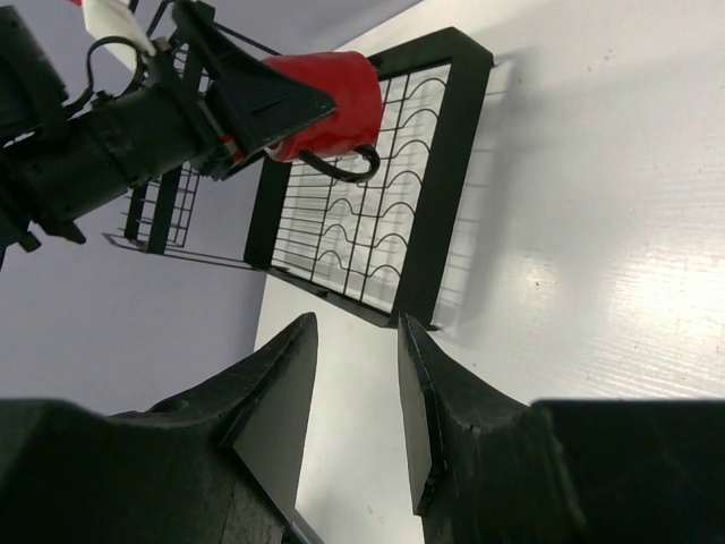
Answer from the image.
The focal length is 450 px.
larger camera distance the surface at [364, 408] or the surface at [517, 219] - The surface at [364, 408].
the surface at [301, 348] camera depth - 0.122 metres.
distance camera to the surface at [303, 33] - 0.689 metres.
